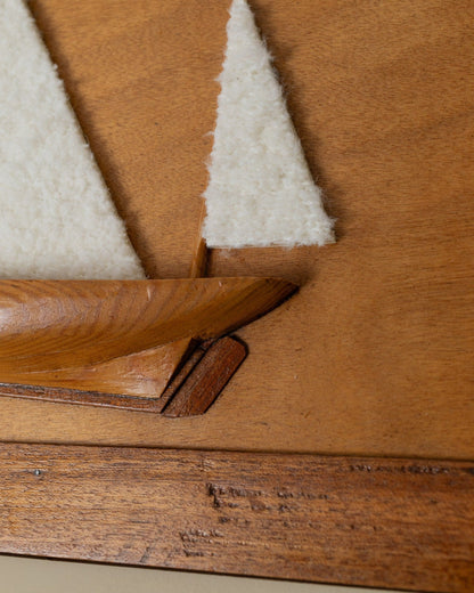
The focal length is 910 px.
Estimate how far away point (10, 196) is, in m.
0.40
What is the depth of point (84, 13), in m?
0.42
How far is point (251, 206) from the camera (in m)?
0.37
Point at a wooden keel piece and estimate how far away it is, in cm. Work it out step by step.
Location: (206, 379)
Opposite edges: (173, 416), (239, 341)
Apparent span = sqrt((239 - 173)^2 + (416 - 341)^2) = 100 px
Real span ≈ 4.0 cm
Distance from the camera = focal length * real span / apparent span = 910 * 4.0 / 100 = 36.4 cm
